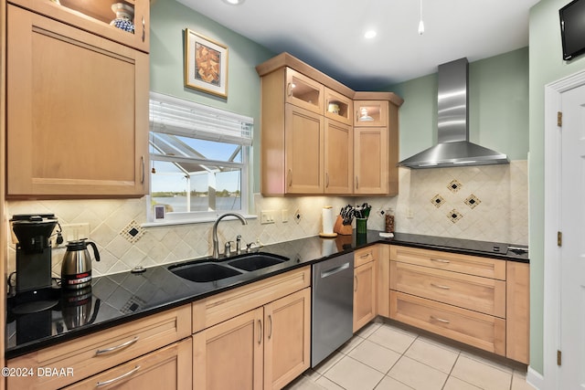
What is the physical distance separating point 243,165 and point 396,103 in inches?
78.5

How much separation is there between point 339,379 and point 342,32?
2698mm

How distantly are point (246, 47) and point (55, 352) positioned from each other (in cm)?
230

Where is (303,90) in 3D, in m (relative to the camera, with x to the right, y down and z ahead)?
(0.10, -1.00, 2.52)

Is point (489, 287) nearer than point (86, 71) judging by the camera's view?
No

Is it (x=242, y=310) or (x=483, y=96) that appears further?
(x=483, y=96)

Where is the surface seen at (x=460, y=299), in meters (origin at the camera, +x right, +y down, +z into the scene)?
(1.42, 0.88, 2.24)

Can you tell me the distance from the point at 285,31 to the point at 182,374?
2411mm

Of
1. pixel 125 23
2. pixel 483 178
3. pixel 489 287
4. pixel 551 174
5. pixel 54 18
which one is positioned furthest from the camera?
pixel 483 178

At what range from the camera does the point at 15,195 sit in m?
1.03

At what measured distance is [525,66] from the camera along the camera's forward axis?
2.40 meters

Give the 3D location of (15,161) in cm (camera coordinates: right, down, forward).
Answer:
(-108, -13, 102)

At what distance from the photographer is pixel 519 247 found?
2336 millimetres

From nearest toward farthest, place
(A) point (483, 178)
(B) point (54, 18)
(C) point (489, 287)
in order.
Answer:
(B) point (54, 18), (C) point (489, 287), (A) point (483, 178)

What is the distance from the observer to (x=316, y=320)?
1948 mm

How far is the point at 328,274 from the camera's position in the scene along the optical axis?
2043mm

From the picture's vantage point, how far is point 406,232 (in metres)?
3.11

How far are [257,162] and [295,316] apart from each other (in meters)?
1.30

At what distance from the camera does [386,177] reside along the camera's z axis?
9.76 feet

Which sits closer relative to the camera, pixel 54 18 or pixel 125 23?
pixel 54 18

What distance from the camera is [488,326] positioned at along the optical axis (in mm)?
2113

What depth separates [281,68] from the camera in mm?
2191

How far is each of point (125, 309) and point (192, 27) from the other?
73.9 inches
